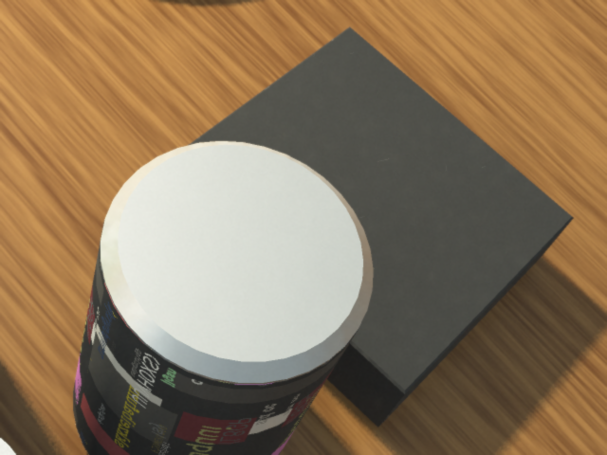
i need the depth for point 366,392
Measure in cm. about 39.8 cm
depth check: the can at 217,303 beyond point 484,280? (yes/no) no
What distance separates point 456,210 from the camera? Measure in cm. about 42.6 cm
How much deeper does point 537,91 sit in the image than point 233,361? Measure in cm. about 22.6 cm
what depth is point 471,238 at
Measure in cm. about 42.1 cm
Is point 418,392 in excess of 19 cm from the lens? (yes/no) yes
